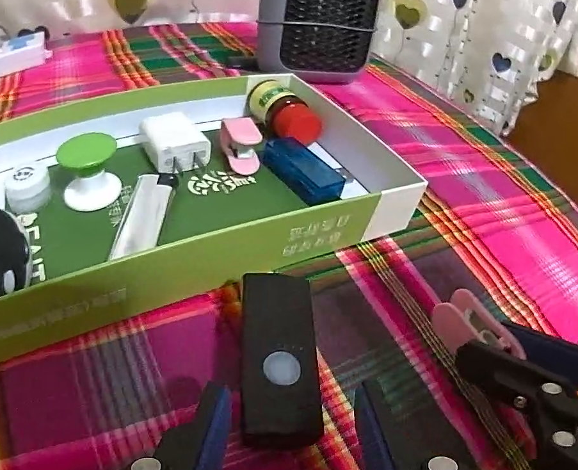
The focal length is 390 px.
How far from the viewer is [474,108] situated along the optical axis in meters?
0.882

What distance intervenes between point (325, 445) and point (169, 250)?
0.090 metres

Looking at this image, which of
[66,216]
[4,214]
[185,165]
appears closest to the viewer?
[4,214]

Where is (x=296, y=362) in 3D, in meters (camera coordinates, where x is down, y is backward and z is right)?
(0.042, -0.127, 0.002)

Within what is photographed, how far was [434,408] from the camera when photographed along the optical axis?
0.144 m

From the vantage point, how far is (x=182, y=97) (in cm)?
24.8

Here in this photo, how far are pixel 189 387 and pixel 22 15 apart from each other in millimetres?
522

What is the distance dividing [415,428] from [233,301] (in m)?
0.093

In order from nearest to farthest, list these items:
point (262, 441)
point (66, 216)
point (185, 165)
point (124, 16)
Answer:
point (262, 441), point (66, 216), point (185, 165), point (124, 16)

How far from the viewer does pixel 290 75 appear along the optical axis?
28.3cm

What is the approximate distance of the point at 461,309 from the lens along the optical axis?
16.4 centimetres

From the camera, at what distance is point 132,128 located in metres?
0.241

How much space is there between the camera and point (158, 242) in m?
0.177

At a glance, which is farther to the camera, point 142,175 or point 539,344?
point 142,175

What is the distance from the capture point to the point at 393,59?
0.718 meters

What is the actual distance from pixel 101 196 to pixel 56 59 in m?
0.295

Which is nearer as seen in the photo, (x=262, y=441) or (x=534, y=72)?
(x=262, y=441)

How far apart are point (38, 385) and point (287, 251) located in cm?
12.0

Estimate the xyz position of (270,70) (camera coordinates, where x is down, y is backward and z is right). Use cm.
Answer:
(-15.5, -34.7, -1.7)

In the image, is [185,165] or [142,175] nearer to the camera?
[142,175]

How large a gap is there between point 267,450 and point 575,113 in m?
1.052

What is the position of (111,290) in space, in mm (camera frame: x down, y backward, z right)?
(19, -133, -65)

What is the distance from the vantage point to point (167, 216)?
7.53 inches
